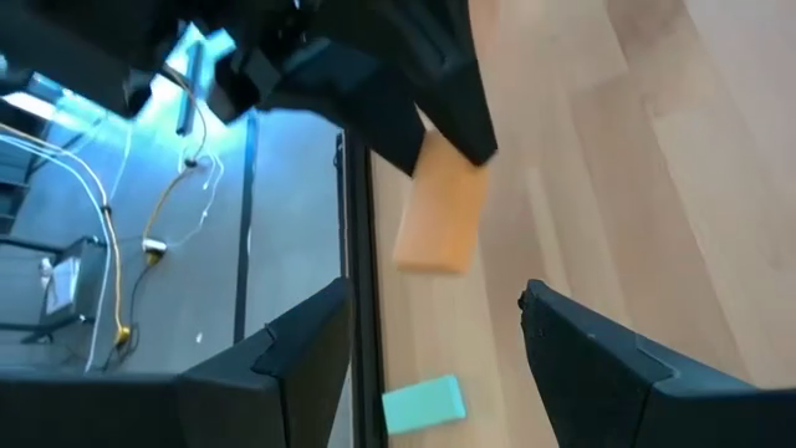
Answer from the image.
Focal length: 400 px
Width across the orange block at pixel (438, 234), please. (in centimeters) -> around 2.8 cm
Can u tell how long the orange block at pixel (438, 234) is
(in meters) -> around 0.047 m
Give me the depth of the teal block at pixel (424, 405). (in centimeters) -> around 29.9 cm
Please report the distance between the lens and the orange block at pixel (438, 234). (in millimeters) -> around 149 mm
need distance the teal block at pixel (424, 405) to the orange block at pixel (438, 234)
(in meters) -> around 0.198 m
